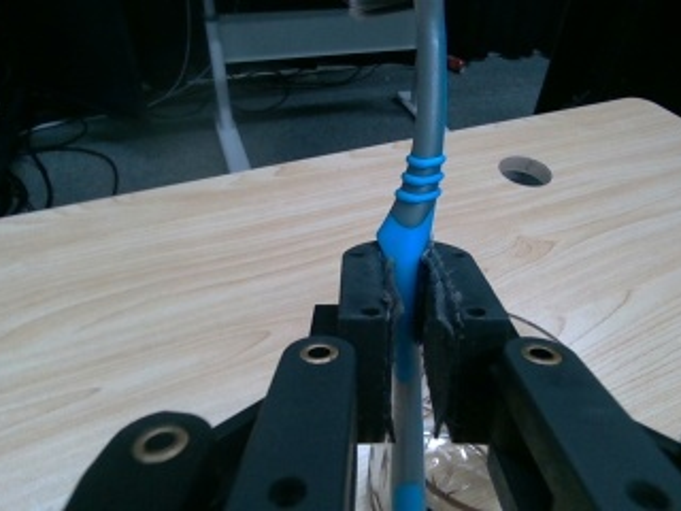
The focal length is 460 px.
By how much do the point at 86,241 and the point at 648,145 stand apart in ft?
1.750

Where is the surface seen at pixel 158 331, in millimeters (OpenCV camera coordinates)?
(-112, 47, 289)

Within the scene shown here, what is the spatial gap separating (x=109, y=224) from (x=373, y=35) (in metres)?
1.523

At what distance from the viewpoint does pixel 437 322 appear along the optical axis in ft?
0.284

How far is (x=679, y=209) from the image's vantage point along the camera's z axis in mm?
394

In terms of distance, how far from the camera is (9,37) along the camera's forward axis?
156.2cm

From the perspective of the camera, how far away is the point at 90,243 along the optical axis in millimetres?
340

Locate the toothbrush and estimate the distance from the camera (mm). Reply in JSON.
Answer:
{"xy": [420, 192], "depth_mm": 99}

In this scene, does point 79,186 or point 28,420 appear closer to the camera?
point 28,420

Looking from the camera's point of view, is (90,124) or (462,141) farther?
(90,124)

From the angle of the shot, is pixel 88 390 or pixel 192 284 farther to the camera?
pixel 192 284

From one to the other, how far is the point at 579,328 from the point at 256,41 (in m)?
1.519

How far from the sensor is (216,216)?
1.201ft

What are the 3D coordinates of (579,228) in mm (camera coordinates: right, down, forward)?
(197, -22, 371)

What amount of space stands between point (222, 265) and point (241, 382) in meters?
0.095

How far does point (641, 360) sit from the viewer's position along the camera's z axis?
28.3cm

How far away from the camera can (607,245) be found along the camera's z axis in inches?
14.10

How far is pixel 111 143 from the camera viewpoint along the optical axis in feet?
5.313
